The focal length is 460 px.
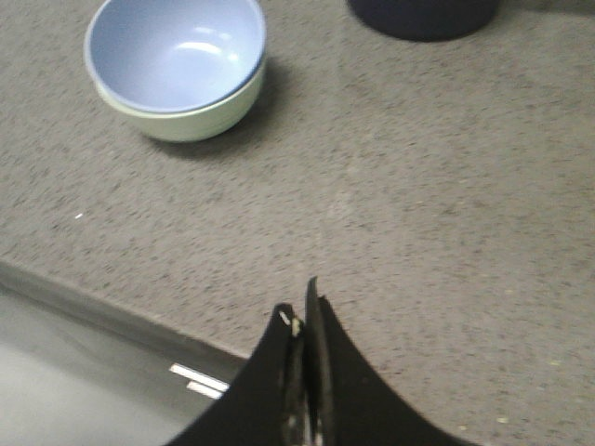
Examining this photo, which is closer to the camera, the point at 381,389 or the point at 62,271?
the point at 381,389

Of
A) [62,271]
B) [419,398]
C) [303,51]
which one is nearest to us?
[419,398]

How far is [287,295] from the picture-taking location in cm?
30.3

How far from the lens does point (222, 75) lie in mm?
402

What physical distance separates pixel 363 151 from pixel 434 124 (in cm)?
6.6

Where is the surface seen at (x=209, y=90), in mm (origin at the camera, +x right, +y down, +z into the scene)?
(-72, -104, 391)

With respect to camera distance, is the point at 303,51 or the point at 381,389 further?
the point at 303,51

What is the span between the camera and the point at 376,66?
16.74 inches

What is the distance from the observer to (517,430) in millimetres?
251

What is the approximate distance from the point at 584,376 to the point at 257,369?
261 mm

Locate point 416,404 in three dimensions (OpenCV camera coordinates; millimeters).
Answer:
(69, 109, 262)

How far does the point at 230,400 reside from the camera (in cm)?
7.3

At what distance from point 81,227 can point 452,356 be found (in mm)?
272

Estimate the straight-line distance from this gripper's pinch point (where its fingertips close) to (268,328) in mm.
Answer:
22

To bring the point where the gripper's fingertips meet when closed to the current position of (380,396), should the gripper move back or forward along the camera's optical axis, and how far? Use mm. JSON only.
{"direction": "back", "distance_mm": 43}

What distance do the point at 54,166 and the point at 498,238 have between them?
34.7 cm

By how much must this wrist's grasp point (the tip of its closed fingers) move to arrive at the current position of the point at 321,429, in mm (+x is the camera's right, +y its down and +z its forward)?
(1, 4, -40)

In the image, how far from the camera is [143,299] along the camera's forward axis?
1.006ft

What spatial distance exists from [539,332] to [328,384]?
0.25 m

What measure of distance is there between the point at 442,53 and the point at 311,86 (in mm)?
129

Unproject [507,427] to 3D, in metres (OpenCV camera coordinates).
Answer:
(0.116, 0.118, 0.252)

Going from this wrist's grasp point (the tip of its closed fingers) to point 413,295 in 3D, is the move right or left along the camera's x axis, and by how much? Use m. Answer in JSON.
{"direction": "right", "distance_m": 0.074}

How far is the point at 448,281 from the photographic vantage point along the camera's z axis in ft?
0.99

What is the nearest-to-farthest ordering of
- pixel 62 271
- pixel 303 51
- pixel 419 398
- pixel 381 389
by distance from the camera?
pixel 381 389, pixel 419 398, pixel 62 271, pixel 303 51

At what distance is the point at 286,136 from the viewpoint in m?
0.38

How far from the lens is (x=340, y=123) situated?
387 mm
